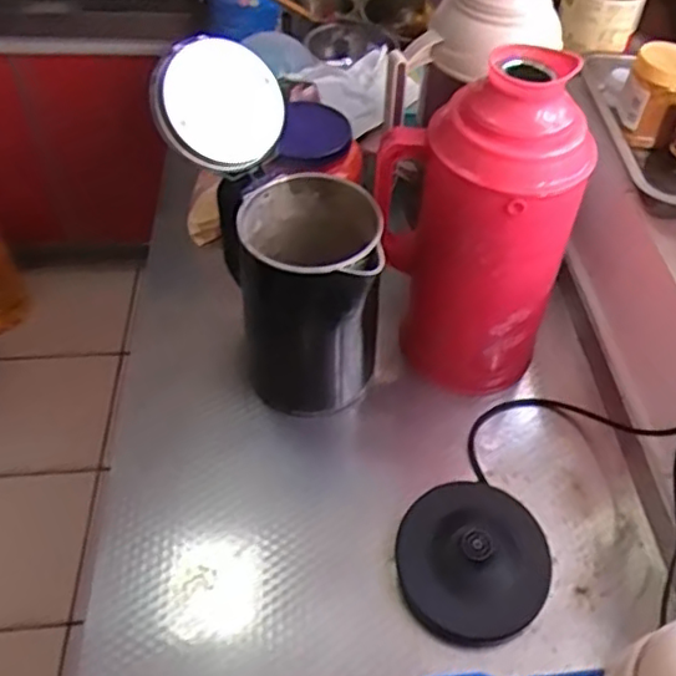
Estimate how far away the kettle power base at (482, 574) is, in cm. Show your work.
Edges: (472, 481), (472, 647)
Actual span: about 15.1 cm
Span in pixels = 647 - 481 = 166 px
Focal length: about 720 px
Depth = focal length * actual span / span in pixels = 720 * 15.1 / 166 = 65.5 cm
